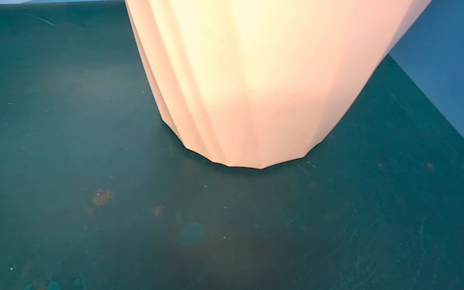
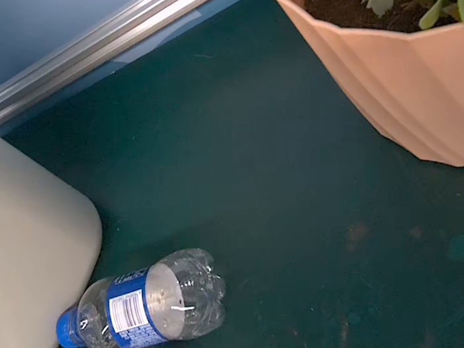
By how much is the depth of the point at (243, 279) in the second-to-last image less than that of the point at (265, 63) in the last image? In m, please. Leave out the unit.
0.301
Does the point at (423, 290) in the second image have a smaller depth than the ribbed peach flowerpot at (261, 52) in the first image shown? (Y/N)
N
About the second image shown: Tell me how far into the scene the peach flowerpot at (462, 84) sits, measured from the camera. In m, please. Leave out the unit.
0.227
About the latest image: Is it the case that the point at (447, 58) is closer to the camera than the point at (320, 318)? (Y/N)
Y
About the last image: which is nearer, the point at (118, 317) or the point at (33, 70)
point at (118, 317)
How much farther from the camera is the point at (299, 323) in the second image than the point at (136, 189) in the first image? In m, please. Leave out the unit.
0.163
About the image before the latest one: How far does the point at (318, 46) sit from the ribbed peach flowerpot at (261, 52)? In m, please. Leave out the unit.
0.024
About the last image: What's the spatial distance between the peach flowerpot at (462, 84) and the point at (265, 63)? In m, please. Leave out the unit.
0.262
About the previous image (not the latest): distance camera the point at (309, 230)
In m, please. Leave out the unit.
0.192
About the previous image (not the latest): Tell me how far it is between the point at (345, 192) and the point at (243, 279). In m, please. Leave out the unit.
0.098
